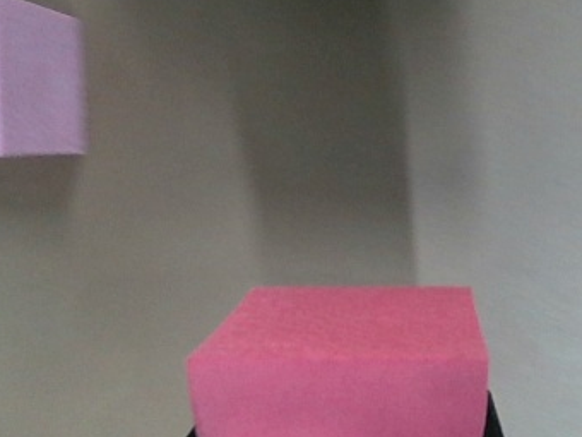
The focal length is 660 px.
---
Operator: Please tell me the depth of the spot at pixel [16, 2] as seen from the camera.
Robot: 26.0 centimeters
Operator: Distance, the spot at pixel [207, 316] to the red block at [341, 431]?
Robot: 18.6 centimeters
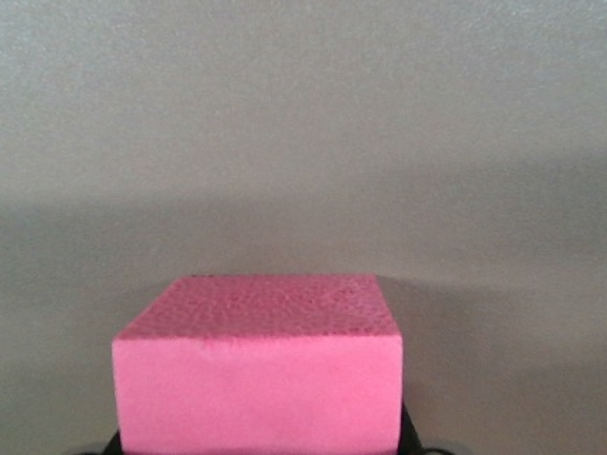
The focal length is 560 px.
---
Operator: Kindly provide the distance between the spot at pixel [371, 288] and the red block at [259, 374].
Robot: 5.0 centimeters
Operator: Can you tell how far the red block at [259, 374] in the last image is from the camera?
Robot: 11.2 centimeters
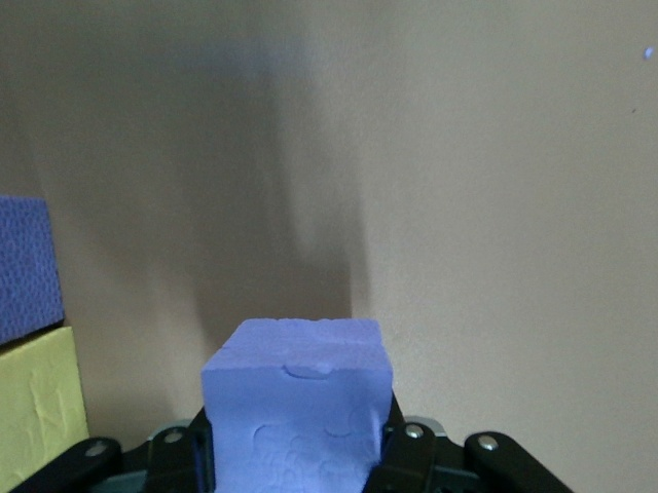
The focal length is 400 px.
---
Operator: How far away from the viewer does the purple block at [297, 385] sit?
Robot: 11.5 centimeters
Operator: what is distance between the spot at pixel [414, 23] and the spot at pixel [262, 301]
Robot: 16.1 centimeters
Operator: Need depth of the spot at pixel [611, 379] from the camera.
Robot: 22.0 centimeters
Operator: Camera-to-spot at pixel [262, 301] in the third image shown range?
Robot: 20.1 centimeters
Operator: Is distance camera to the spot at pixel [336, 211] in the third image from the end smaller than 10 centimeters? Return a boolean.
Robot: False
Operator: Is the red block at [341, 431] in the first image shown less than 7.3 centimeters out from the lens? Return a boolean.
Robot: False
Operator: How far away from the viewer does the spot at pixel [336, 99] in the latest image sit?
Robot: 19.9 centimeters
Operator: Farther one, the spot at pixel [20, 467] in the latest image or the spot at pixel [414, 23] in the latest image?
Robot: The spot at pixel [414, 23] in the latest image
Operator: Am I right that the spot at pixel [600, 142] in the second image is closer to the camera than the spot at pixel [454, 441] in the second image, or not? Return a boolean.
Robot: True
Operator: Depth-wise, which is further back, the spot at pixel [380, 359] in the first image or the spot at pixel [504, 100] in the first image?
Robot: The spot at pixel [504, 100] in the first image
